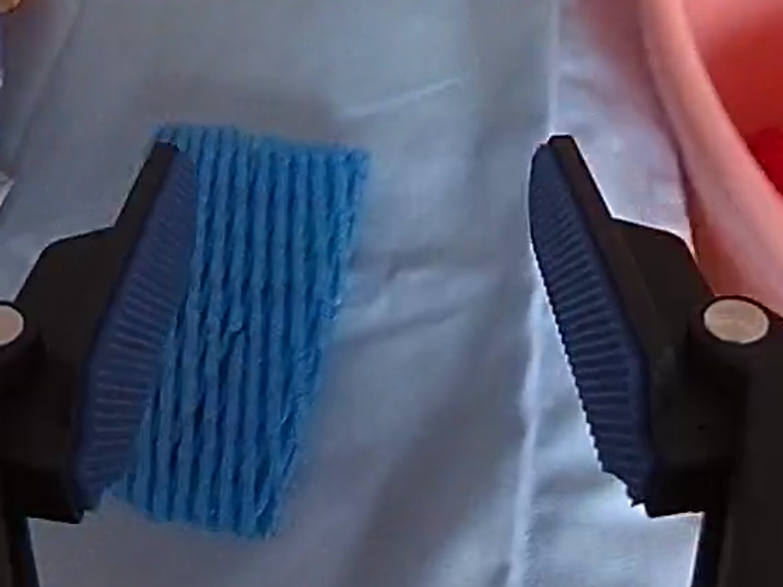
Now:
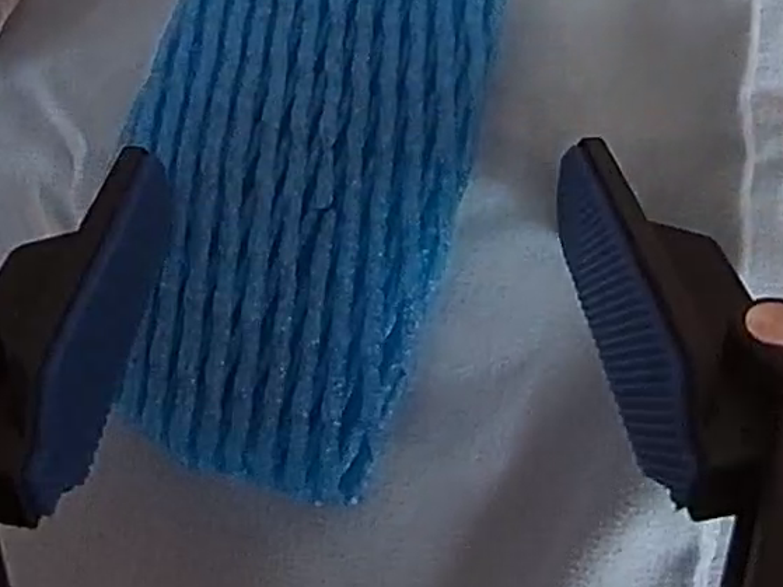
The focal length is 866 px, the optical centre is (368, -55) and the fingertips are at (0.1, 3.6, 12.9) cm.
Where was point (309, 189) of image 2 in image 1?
[225, 318]
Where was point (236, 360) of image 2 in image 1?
[177, 438]
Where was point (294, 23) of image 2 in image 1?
[211, 198]
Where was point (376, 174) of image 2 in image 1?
[272, 307]
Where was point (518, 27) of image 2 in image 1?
[376, 199]
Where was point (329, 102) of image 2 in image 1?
[237, 255]
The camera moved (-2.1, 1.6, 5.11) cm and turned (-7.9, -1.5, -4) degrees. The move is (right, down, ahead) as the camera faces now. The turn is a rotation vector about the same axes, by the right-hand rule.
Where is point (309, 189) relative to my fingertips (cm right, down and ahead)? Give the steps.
In image 1: (225, 318)
Lens distortion: too large to triangulate
Depth ≈ 12.3 cm
Right of the camera = (x - centre x) × depth / focal length = (309 - 368) × 12.3 / 866 = -0.8 cm
Down from the camera = (y - centre y) × depth / focal length = (189 - (-55)) × 12.3 / 866 = 3.5 cm
Offset = (right, down, depth) - fingertips = (-0.8, 3.5, 12.3) - (0.1, 3.6, 12.9) = (-0.9, -0.1, -0.6) cm
Between the fingers? yes
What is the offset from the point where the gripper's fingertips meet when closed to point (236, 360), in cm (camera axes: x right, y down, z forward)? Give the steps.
In image 1: (177, 438)
Lens distortion: too large to triangulate
Depth ≈ 11.1 cm
Right of the camera ≈ -1.9 cm
Down from the camera ≈ 5.8 cm
Offset = (right, down, depth) - fingertips = (-1.9, 5.8, 11.1) - (0.1, 3.6, 12.9) = (-2.0, 2.2, -1.8) cm
Between the fingers? maybe
